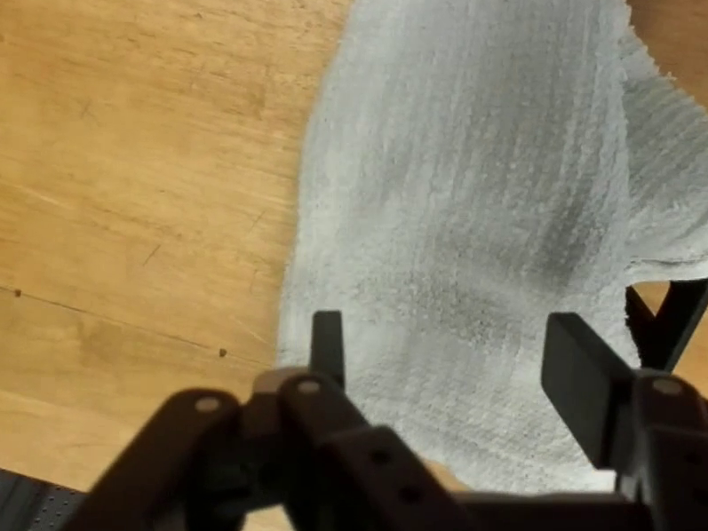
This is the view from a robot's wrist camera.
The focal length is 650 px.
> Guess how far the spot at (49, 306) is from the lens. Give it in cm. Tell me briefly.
The z-distance from the camera to the spot at (49, 306) is 40.8 cm.
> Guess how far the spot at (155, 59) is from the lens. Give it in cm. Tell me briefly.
The z-distance from the camera to the spot at (155, 59) is 34.1 cm.
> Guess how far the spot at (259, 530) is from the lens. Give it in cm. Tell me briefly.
The z-distance from the camera to the spot at (259, 530) is 47.0 cm.
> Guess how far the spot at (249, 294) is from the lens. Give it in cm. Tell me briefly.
The z-distance from the camera to the spot at (249, 294) is 39.4 cm.
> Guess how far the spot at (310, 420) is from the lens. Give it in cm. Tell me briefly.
The z-distance from the camera to the spot at (310, 420) is 11.3 cm.
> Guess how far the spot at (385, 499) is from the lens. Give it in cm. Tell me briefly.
The z-distance from the camera to the spot at (385, 499) is 8.6 cm.
